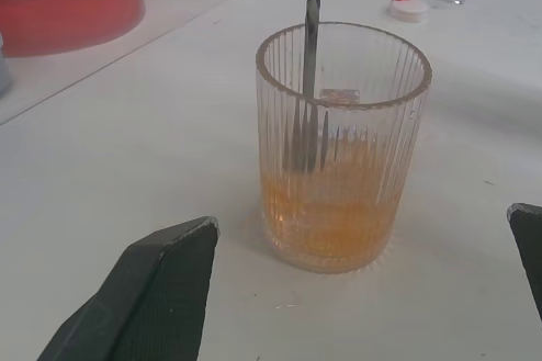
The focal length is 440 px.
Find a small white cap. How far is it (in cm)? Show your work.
Location: (406, 9)
Endpoints: (389, 5), (426, 14)
Size in pixels = √((426 − 389)² + (14 − 5)²) = 38 px
Physical size ≈ 3.6 cm
Depth = focal length × physical size / size in pixels = 440 × 3.6 / 38 = 41.7 cm
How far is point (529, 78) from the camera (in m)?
0.347
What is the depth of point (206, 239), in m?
0.095
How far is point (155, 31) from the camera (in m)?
0.373
